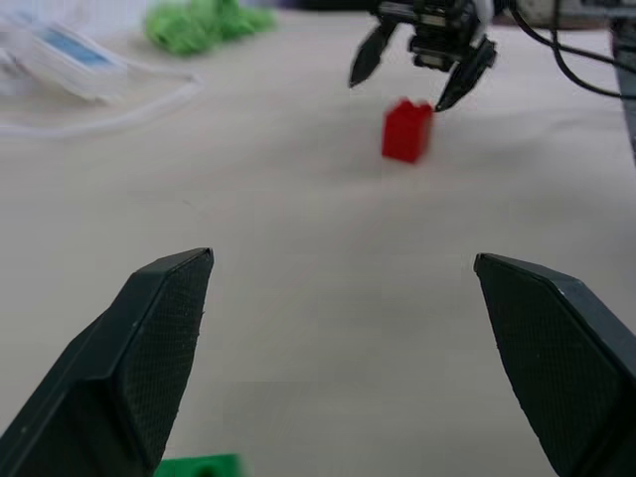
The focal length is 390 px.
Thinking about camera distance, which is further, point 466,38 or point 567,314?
point 466,38

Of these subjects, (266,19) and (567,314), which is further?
(266,19)

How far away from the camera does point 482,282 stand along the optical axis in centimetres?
10.0

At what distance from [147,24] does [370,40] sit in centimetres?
48.3

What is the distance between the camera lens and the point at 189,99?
434 mm

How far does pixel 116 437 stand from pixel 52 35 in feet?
2.126

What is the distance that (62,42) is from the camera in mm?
499

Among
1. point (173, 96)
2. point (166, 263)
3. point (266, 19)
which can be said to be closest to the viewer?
point (166, 263)

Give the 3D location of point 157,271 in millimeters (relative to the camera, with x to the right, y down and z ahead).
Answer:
(-32, 6, 77)

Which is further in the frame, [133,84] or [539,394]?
[133,84]

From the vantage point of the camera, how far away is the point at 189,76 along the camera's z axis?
49.8cm

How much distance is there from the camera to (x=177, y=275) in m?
0.078

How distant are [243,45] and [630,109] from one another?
51.8cm

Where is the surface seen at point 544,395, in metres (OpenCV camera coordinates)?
(0.042, 0.029, 0.072)

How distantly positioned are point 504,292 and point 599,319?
22mm

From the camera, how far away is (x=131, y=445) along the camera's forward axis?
0.063 m

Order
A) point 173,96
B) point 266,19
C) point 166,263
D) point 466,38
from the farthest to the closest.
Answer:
point 266,19 → point 173,96 → point 466,38 → point 166,263

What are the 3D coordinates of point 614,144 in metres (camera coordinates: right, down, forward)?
(0.243, -0.078, 0.317)

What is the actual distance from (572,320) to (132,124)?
0.417m

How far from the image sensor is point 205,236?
0.785 ft

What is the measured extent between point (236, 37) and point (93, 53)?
0.772ft

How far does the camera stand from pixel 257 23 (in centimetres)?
65.5

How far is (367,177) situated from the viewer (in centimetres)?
29.1
